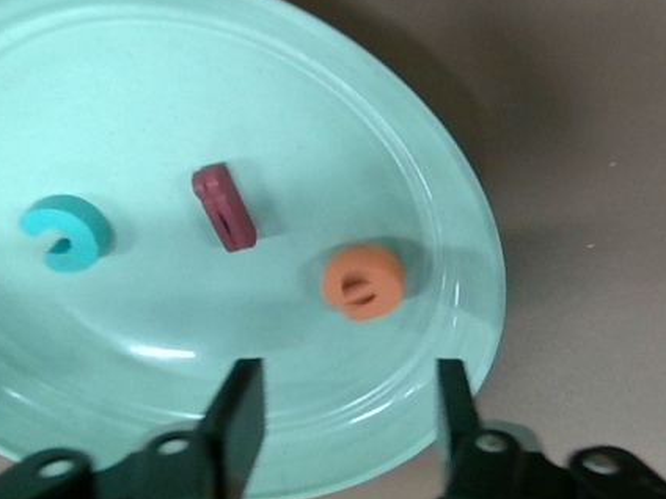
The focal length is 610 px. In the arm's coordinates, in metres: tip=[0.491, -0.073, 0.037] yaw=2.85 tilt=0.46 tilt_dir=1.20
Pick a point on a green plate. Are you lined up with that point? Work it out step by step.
Green plate: pixel (93, 76)
Where the gripper would land: (356, 311)
Error right in the image ≈ -0.066 m
Error up in the image ≈ 0.076 m
Image right, in the arm's axes = (cos(yaw), sin(yaw)) = (cos(2.85), sin(2.85)) = (-0.958, 0.287)
Image up, in the arm's axes = (-sin(yaw), cos(yaw)) = (-0.287, -0.958)
Move = error right × image right + error up × image up = -0.066 × (-0.958, 0.287) + 0.076 × (-0.287, -0.958) = (0.041, -0.092) m
New position = tip + move = (0.491, -0.073) + (0.041, -0.092) = (0.532, -0.165) m
Distance to move = √(0.041² + (-0.092)²) = 0.101 m
Lined up (within 0.02 m)? 0.101 ≥ 0.02, so no
